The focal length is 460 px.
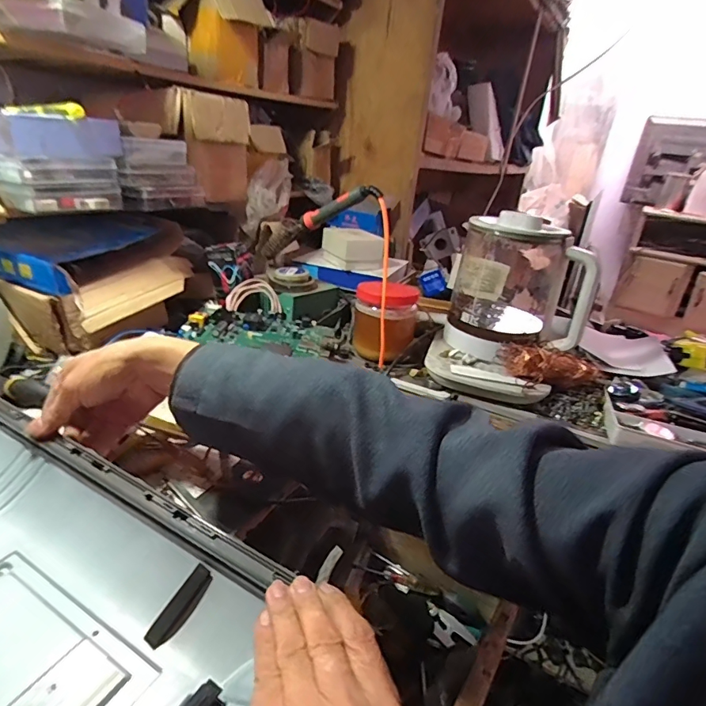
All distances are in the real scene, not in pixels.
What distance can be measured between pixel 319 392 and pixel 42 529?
0.257 metres

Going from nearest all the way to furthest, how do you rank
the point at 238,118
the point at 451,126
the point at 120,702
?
the point at 120,702, the point at 238,118, the point at 451,126

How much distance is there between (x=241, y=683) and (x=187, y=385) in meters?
0.214

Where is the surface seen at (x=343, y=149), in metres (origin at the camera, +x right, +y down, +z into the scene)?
(-0.025, -0.506, 1.139)

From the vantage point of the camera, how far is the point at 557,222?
212.2cm

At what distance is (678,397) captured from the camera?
0.593 m

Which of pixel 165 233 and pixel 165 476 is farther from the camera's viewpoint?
pixel 165 233

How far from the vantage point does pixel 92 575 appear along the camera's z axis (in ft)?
1.131

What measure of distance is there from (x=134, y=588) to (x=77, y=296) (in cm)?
39.8

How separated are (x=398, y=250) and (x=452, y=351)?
1.870 ft

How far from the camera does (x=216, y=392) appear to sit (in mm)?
370

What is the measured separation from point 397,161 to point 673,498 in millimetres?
994

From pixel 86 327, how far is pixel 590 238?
2.573 metres

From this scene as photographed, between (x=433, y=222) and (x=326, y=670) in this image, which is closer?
(x=326, y=670)

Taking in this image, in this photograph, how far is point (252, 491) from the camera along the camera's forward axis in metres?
0.445

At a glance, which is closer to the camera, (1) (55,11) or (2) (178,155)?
(1) (55,11)

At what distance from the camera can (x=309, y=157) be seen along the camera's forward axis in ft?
3.410

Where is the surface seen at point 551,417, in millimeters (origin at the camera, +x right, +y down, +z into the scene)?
(252, 82, 581)

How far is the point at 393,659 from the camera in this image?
0.481 m

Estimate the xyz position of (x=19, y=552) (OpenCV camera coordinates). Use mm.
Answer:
(-260, 156, 357)

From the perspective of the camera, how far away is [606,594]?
22.0cm

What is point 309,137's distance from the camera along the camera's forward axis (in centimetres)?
102.5

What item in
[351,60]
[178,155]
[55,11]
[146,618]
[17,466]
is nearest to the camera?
[146,618]
